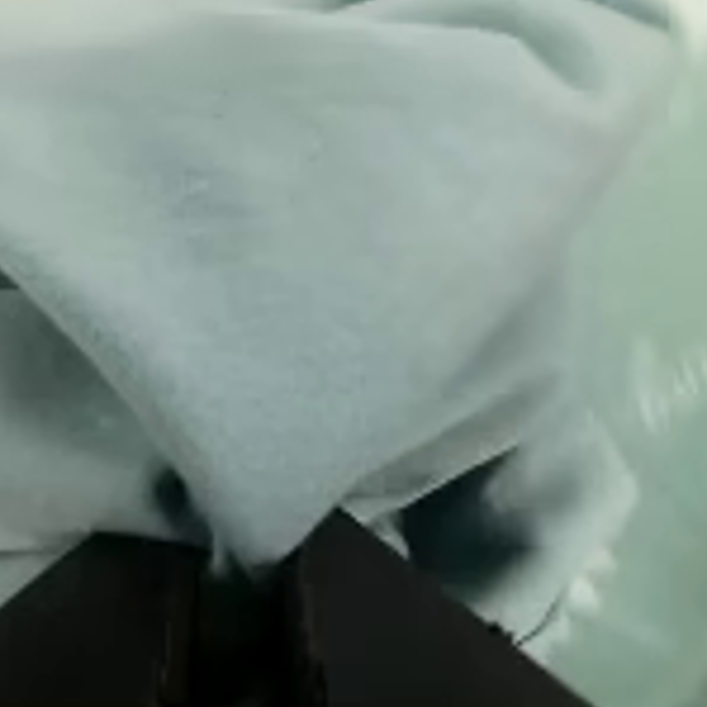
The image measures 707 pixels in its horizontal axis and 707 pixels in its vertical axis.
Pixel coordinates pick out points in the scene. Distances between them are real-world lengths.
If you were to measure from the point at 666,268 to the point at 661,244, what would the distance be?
1.3 centimetres

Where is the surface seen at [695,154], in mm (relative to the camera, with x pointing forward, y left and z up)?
(605, -176, 103)

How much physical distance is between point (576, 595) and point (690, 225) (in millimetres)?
199

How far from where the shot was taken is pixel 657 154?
59.8 centimetres

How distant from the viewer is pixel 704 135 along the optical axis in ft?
1.998

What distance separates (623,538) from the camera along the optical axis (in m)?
0.534

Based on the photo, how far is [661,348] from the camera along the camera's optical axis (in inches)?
22.31

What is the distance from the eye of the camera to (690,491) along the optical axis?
1.801 feet

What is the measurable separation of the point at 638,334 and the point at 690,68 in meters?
0.154

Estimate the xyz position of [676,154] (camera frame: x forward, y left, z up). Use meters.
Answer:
(0.602, -0.165, 0.103)

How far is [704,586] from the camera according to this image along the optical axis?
0.537m

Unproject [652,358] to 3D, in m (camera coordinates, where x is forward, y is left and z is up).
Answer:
(0.564, -0.143, -0.002)

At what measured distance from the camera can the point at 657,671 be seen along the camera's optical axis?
520mm

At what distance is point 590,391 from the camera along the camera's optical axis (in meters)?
0.552

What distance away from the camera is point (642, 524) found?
53.8cm
